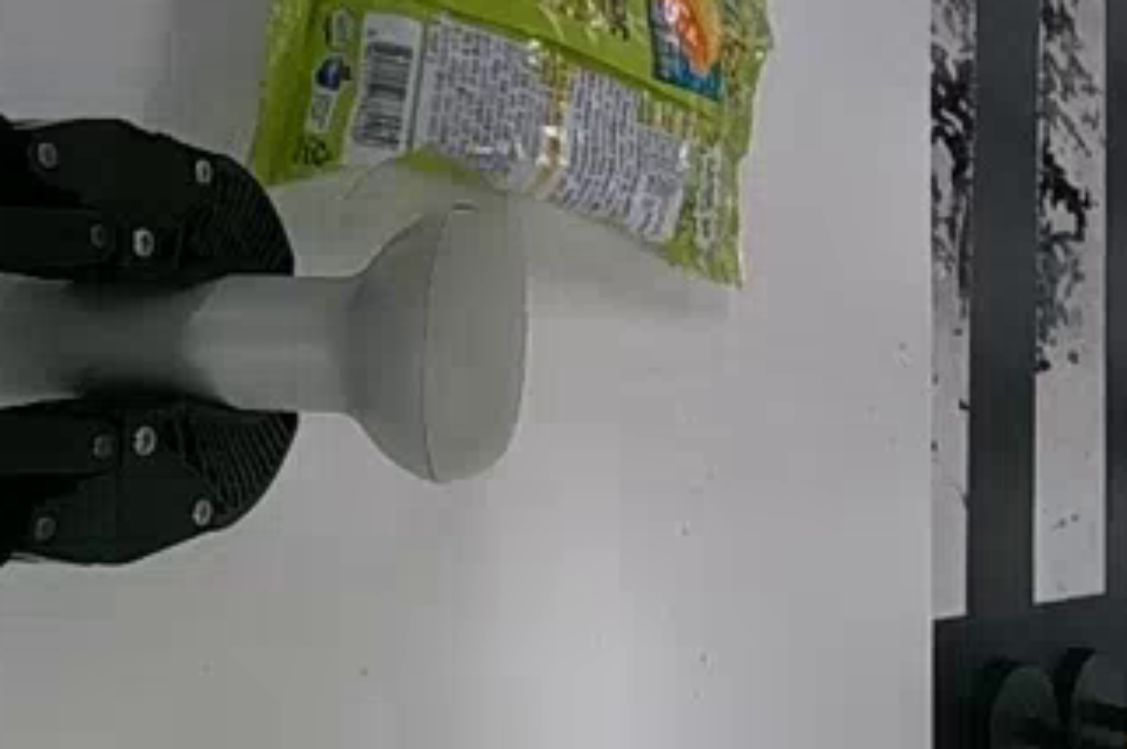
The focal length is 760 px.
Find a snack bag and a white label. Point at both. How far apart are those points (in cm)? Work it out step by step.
Snack bag: at (533, 50), depth ≈ 27.8 cm
White label: at (390, 33), depth ≈ 25.9 cm
Difference across the image ≈ 4.9 cm
Depth difference = 27.8 - 25.9 = 1.9 cm
Straight-line distance = √(difference across the image² + depth difference²) = √(4.9² + 1.9²) = 5.3 cm
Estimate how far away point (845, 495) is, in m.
0.45
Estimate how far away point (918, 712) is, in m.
0.47
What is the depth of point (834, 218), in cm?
45.2
